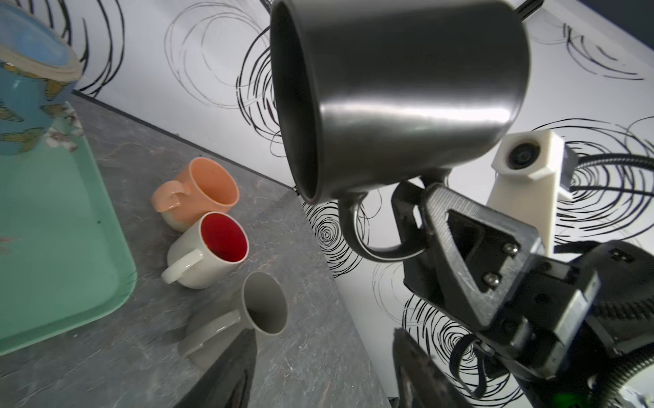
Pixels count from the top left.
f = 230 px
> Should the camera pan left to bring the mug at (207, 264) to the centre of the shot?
yes
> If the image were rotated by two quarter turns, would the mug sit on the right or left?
right
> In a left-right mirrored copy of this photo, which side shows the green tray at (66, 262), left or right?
right
